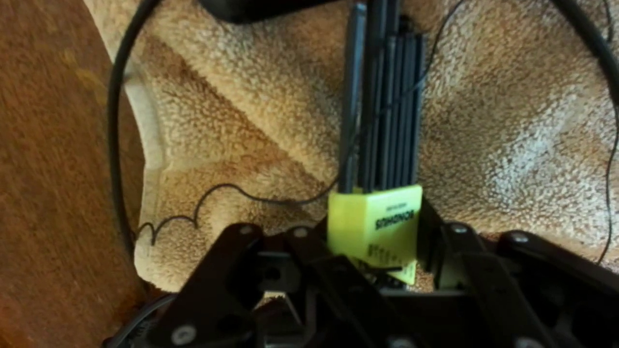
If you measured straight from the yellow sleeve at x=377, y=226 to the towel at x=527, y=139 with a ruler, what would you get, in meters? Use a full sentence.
distance from the yellow sleeve at x=377, y=226 to the towel at x=527, y=139 is roughly 0.091 meters
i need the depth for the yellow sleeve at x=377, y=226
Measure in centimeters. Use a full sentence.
The yellow sleeve at x=377, y=226 appears at a camera distance of 13.1 centimeters.
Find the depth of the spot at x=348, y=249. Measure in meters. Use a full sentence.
The camera sees the spot at x=348, y=249 at a depth of 0.131 meters.
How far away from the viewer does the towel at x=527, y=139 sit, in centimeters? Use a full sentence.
The camera sees the towel at x=527, y=139 at a depth of 16.6 centimeters.
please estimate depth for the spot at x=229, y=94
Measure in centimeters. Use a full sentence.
In this image, the depth of the spot at x=229, y=94 is roughly 14.0 centimeters.
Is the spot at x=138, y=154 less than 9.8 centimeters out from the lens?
No
